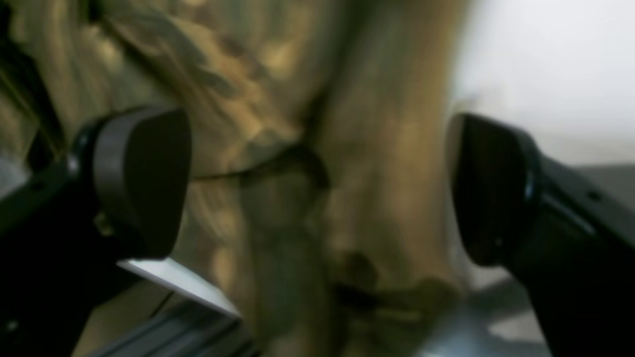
[INFO] pixel x=618, y=136 depth from viewpoint: 9 cm
[INFO] distance pixel x=600, y=29 to pixel x=634, y=116: 2 cm
[INFO] dist pixel x=620, y=162 to pixel x=487, y=350: 7 cm
[INFO] pixel x=487, y=350 depth value: 12 cm
[INFO] pixel x=600, y=29 depth (from camera): 8 cm
[INFO] distance camera to pixel x=547, y=135: 10 cm
[INFO] distance from camera to pixel x=563, y=102: 9 cm
[INFO] measured depth of pixel x=620, y=162: 9 cm
